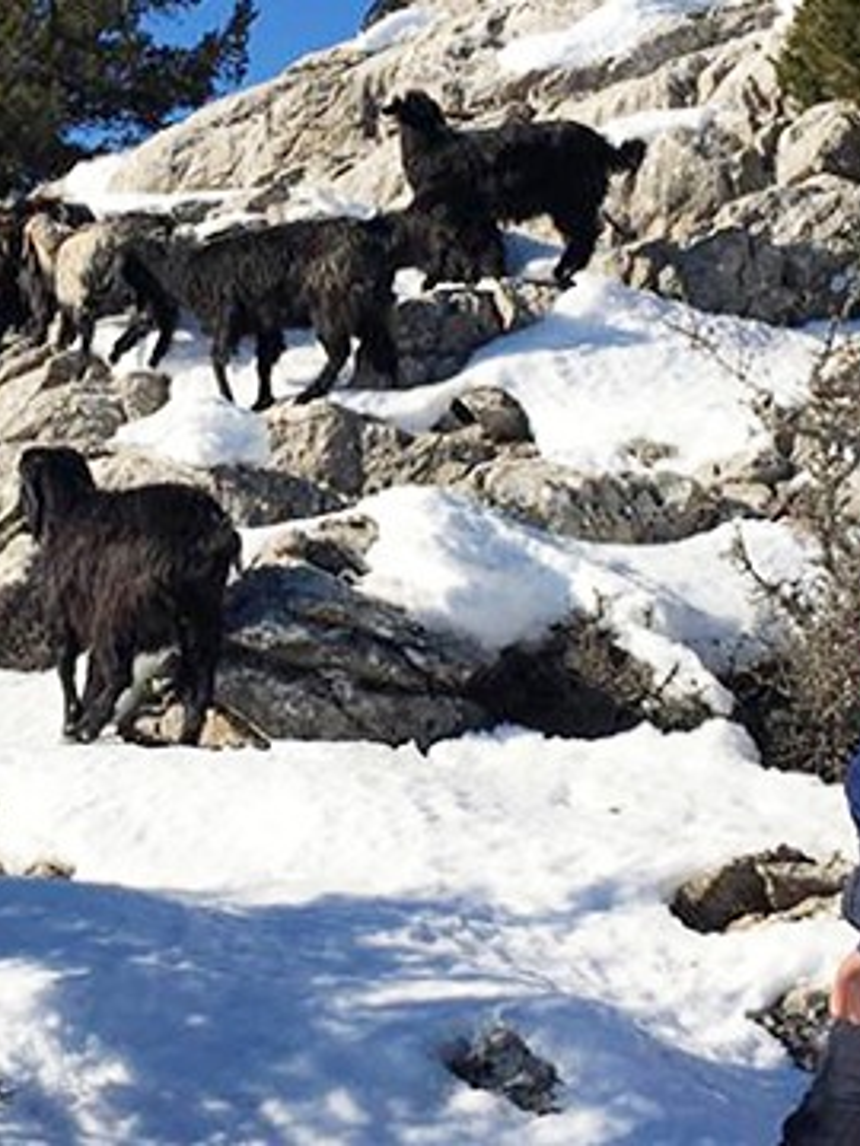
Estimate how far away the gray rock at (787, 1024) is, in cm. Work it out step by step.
Opposite edges: (751, 1010), (812, 1072)
Physical size ≈ 25.6 cm
Size in the image = √((812 - 751)² + (1072 - 1010)²) = 87 px
Focal length ≈ 1800 px
Distance = focal length · physical size / size in the image = 1800 · 25.6 / 87 = 529.7 cm
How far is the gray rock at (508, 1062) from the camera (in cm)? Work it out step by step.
Opposite edges: (451, 1040), (560, 1110)
Physical size ≈ 35.2 cm
Size in the image = √((560 - 451)² + (1110 - 1040)²) = 130 px
Distance = focal length · physical size / size in the image = 1800 · 35.2 / 130 = 487.4 cm
